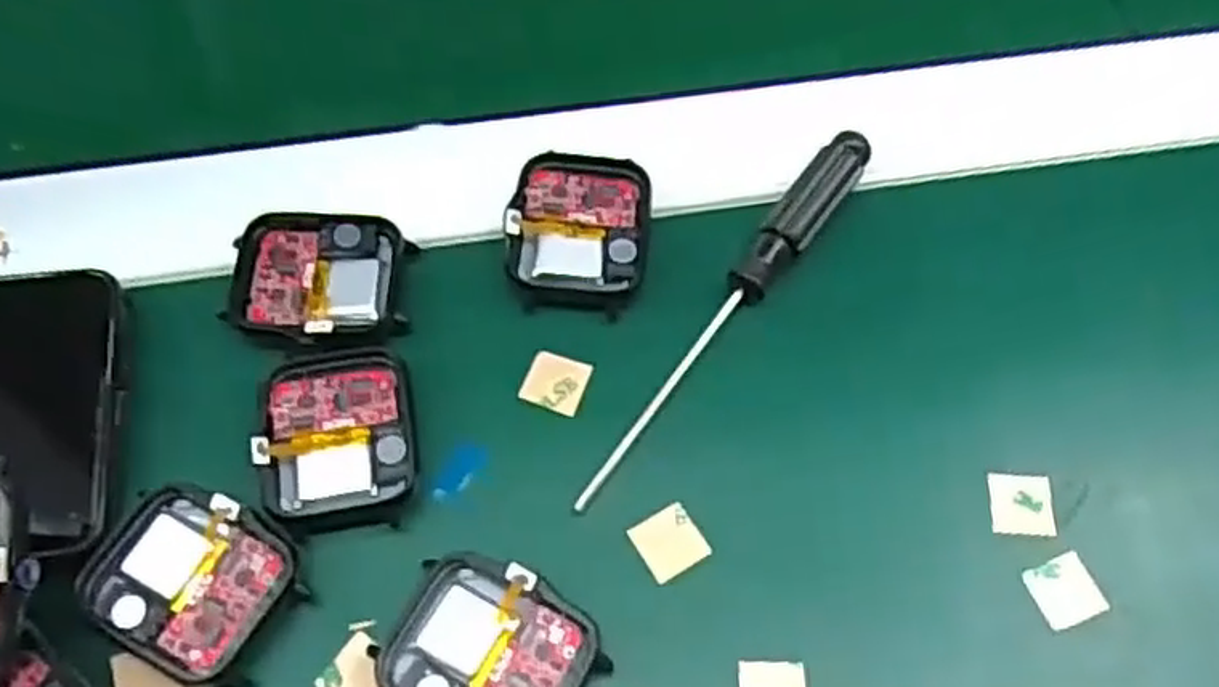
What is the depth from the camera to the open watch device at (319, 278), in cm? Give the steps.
Edges: (234, 247), (419, 248)
Actual size across the line of sight ≈ 4.9 cm
Apparent size = √((419 − 234)² + (248 − 247)²) = 185 px
Focal length ≈ 1070 px
Depth = focal length × actual size ÷ apparent size = 1070 × 4.9 ÷ 185 = 28.3 cm
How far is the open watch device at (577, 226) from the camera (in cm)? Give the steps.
Edges: (611, 158), (611, 320)
Actual size across the line of sight ≈ 4.4 cm
Apparent size = 320 − 158 = 162 px
Depth = focal length × actual size ÷ apparent size = 1070 × 4.4 ÷ 162 = 29.1 cm
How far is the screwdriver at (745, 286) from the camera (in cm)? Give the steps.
Edges: (861, 133), (573, 512)
Actual size across the line of sight ≈ 12.6 cm
Apparent size = √((861 − 573)² + (512 − 133)²) = 476 px
Depth = focal length × actual size ÷ apparent size = 1070 × 12.6 ÷ 476 = 28.3 cm
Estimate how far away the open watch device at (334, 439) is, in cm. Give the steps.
Edges: (333, 352), (333, 529)
Actual size across the line of sight ≈ 4.4 cm
Apparent size = 529 − 352 = 177 px
Depth = focal length × actual size ÷ apparent size = 1070 × 4.4 ÷ 177 = 26.6 cm
